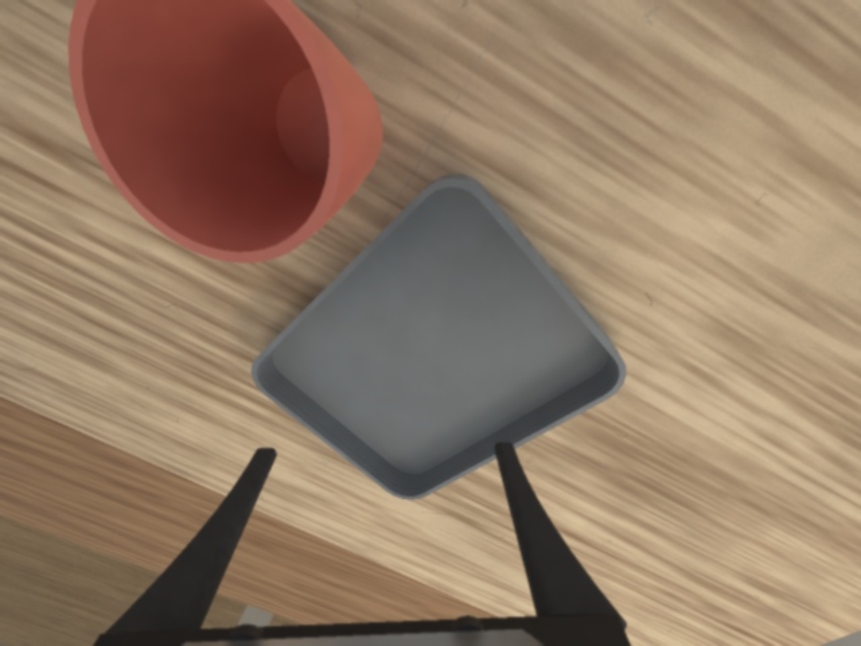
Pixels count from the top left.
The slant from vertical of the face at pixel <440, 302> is 90°.
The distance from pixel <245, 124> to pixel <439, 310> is 3.8 in.
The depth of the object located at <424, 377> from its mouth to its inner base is 0.6 in.
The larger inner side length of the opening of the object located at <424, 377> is 5.2 in.
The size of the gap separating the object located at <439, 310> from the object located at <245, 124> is 0.6 in.
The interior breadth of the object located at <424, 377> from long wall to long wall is 4.2 in.
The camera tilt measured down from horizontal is 62°.
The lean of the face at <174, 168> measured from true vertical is 6°.
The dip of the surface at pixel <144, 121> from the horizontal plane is 84°.
